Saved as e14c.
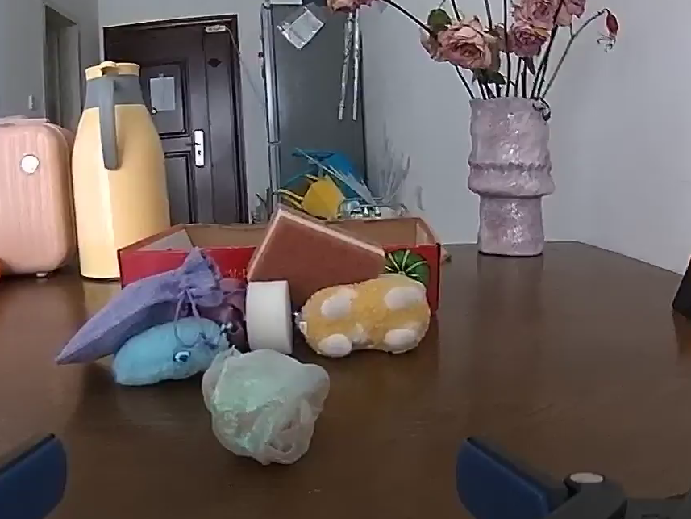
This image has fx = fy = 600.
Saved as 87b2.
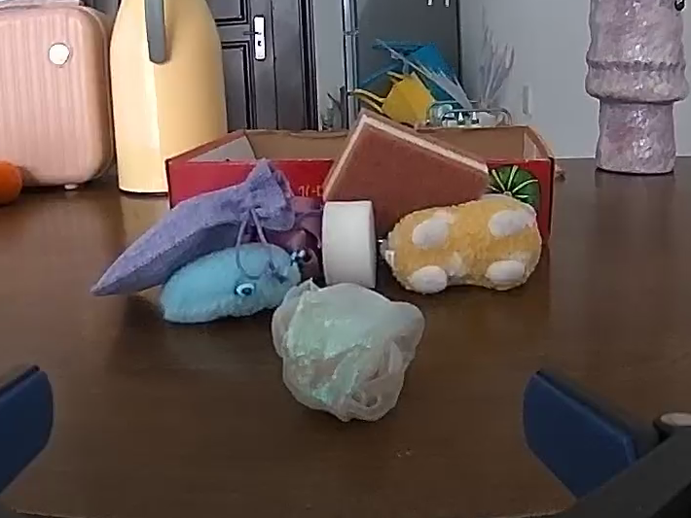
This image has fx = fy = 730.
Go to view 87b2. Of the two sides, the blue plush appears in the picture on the left.
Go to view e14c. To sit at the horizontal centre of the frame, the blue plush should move right.
